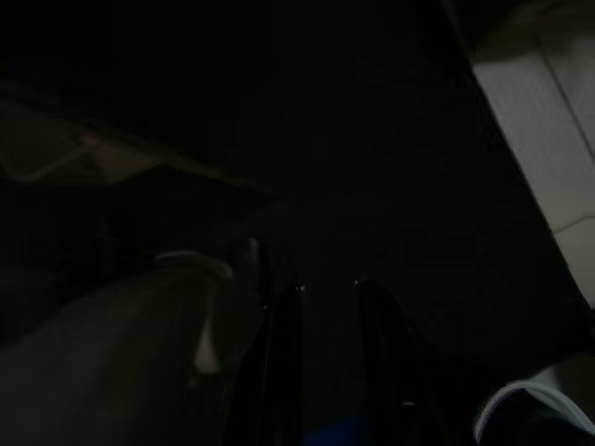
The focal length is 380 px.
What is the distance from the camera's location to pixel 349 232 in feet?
2.04

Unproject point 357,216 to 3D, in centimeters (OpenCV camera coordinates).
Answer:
(9.9, -0.5, 62.5)

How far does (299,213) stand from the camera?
61.1 cm

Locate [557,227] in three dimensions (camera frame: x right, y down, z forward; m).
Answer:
(0.445, 0.014, 0.645)

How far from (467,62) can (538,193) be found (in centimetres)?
25.7

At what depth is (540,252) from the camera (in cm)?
65.0

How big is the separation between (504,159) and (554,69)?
17.0 cm

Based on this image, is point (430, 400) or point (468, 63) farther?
point (468, 63)

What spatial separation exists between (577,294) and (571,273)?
3.7 cm

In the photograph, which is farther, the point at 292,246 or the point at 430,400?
the point at 292,246

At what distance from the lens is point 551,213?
0.65 metres

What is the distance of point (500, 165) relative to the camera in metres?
0.65

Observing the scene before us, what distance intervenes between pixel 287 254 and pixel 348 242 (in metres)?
0.10

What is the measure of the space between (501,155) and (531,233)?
14.5cm

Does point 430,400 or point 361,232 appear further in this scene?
point 361,232

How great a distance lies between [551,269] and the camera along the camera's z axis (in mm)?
649

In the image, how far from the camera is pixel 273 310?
0.291 feet

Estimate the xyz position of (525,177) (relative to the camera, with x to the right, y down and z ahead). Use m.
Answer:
(0.393, -0.071, 0.649)

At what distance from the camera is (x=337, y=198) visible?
0.62 m

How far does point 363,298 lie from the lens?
0.10 meters

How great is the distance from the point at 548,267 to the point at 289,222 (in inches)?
17.87
